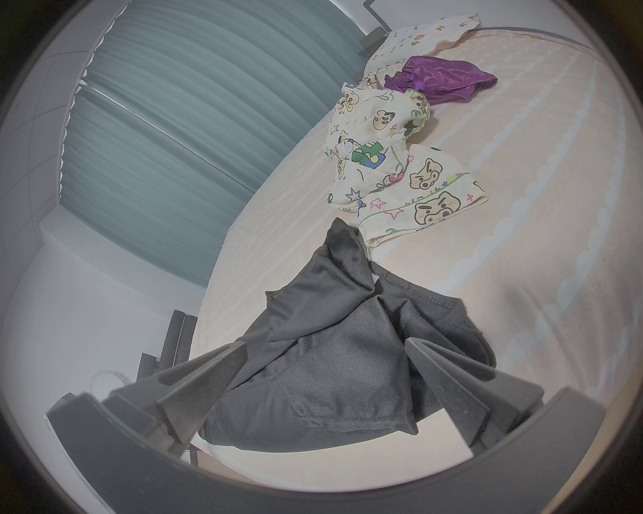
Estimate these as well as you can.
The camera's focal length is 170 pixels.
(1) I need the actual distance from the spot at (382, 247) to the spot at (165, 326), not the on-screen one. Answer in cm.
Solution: 267.5
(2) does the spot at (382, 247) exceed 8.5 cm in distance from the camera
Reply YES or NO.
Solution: YES
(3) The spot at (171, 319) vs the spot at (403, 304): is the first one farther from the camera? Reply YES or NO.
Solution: YES
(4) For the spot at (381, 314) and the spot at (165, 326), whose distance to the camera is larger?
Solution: spot at (165, 326)
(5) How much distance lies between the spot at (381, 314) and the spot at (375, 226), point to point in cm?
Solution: 10.6
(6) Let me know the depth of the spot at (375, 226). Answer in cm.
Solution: 20.0
